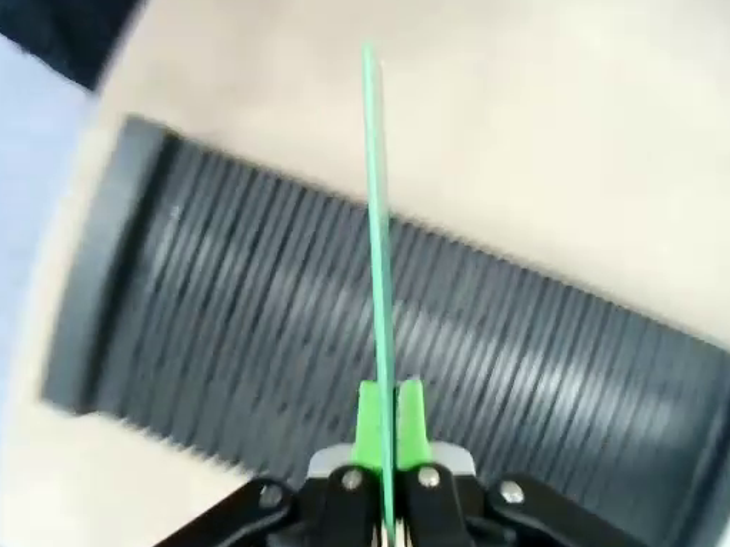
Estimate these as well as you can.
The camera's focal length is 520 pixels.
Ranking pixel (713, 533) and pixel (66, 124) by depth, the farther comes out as pixel (66, 124).
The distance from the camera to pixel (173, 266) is 296 millimeters.
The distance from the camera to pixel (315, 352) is 300 millimeters.
